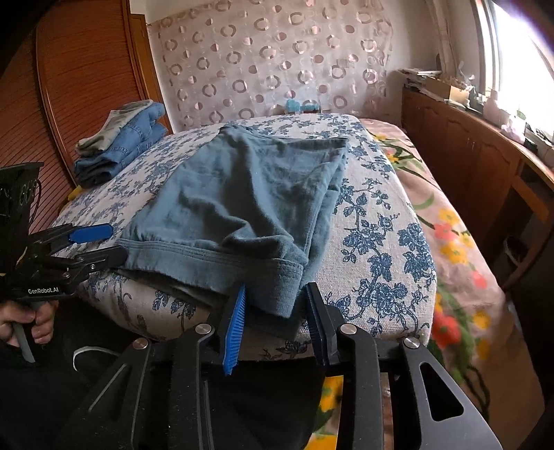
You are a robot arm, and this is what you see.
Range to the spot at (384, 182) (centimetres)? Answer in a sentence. In this image, the depth of the spot at (384, 182) is roughly 21.3 cm.
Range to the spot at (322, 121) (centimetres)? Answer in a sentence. In this image, the depth of the spot at (322, 121) is roughly 37.4 cm.
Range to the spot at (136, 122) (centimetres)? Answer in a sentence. In this image, the depth of the spot at (136, 122) is roughly 39.4 cm.
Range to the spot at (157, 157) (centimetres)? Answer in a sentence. In this image, the depth of the spot at (157, 157) is roughly 38.8 cm.
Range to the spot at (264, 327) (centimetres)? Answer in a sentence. In this image, the depth of the spot at (264, 327) is roughly 12.5 cm.
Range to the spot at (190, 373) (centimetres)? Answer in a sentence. In this image, the depth of the spot at (190, 373) is roughly 5.4 cm.
